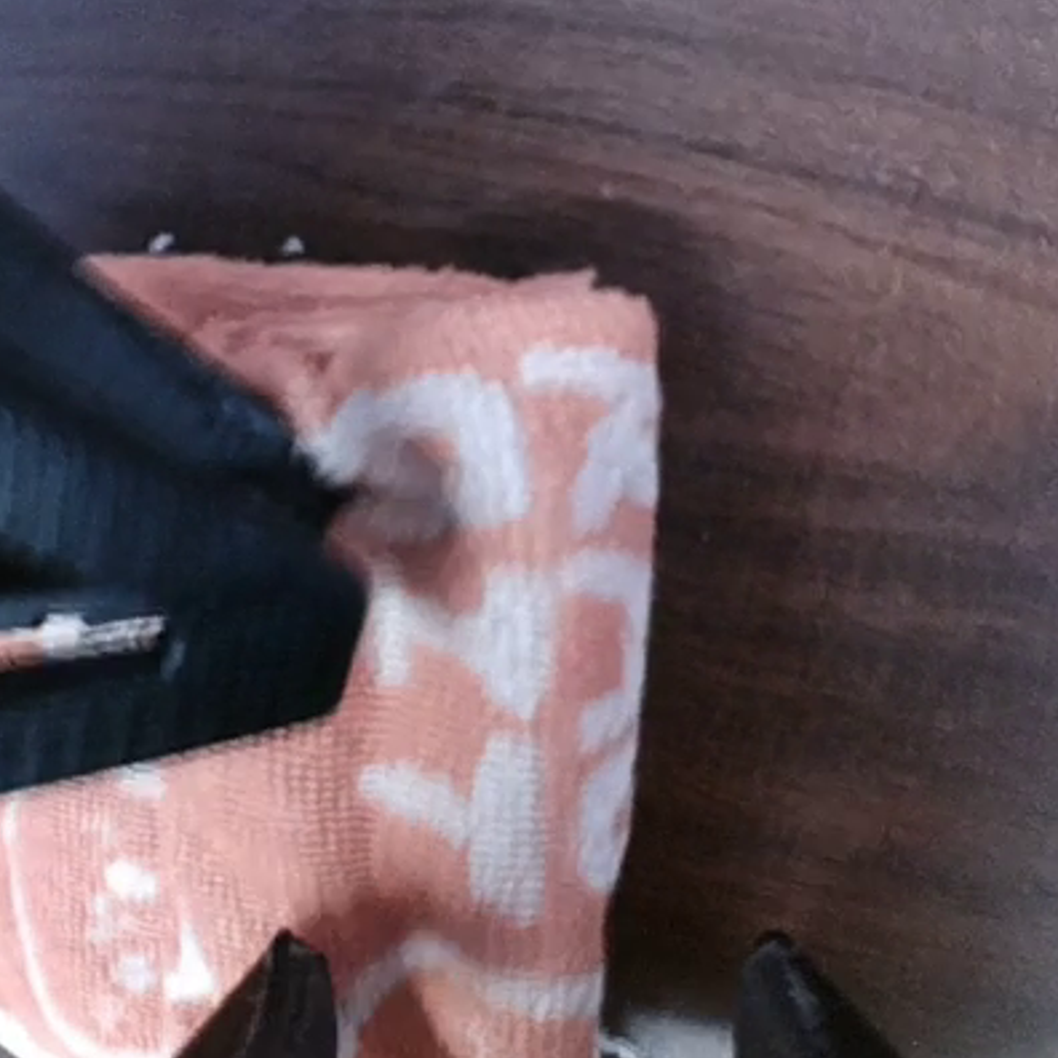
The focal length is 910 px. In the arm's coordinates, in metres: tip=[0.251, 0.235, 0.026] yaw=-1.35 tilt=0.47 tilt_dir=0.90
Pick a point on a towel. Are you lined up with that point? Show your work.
Towel: pixel (434, 834)
Going straight down, the gripper lands at: (530, 982)
Offset right in the picture ≈ -0.006 m
Offset up in the picture ≈ 0.024 m
Picture right, in the arm's axes = (cos(yaw), sin(yaw)) = (cos(-1.35), sin(-1.35)) = (0.219, -0.976)
Picture up, in the arm's axes = (-sin(yaw), cos(yaw)) = (0.976, 0.219)
Move = offset right · picture right + offset up · picture up = -0.006 · (0.219, -0.976) + 0.024 · (0.976, 0.219) = (0.022, 0.011) m
Target = tip + move = (0.251, 0.235) + (0.022, 0.011) = (0.273, 0.246) m
Distance to move = √(0.022² + 0.011²) = 0.025 m
Lined up (within 0.02 m)? 0.025 ≥ 0.02, so no
